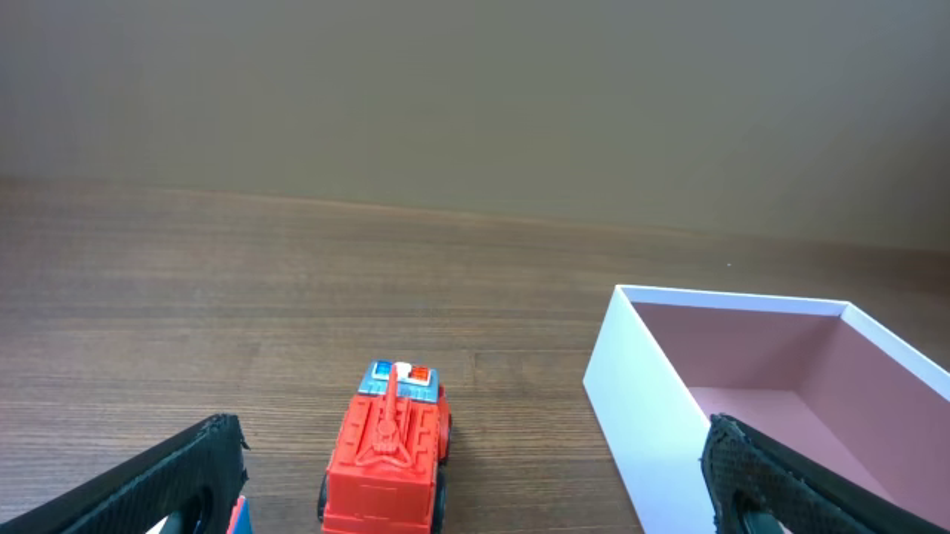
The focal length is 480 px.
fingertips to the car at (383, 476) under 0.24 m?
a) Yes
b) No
a
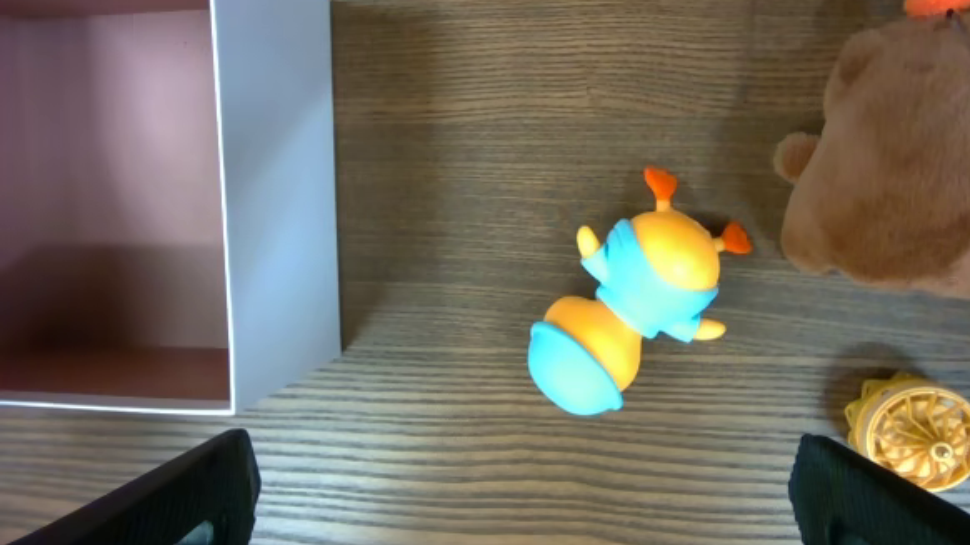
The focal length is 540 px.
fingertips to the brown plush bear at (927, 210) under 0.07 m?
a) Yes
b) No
b
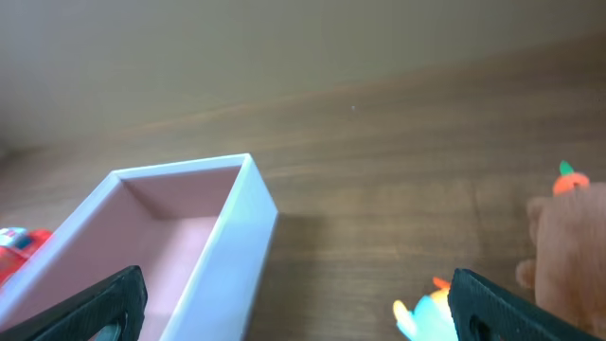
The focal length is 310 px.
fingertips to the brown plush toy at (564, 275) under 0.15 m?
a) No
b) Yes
a
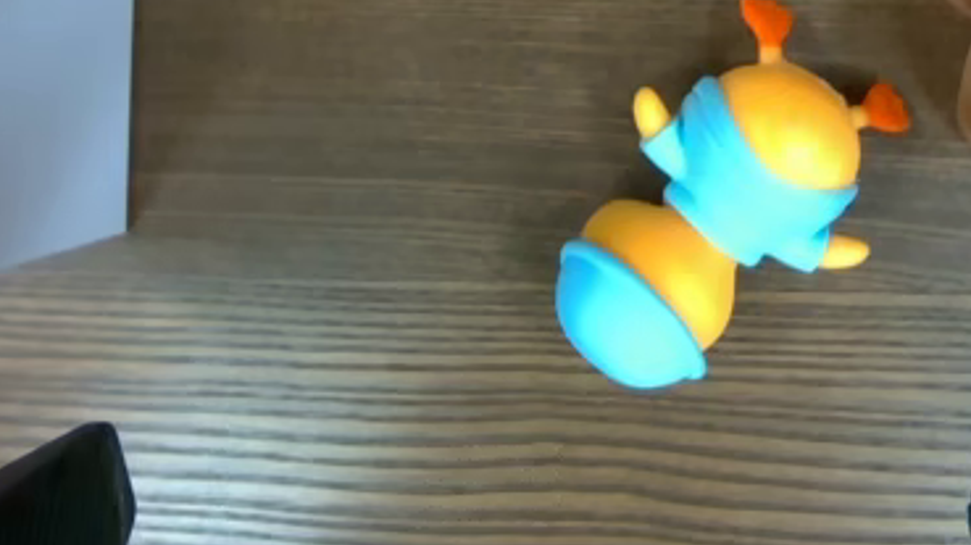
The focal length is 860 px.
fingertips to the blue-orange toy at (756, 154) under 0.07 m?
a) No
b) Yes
a
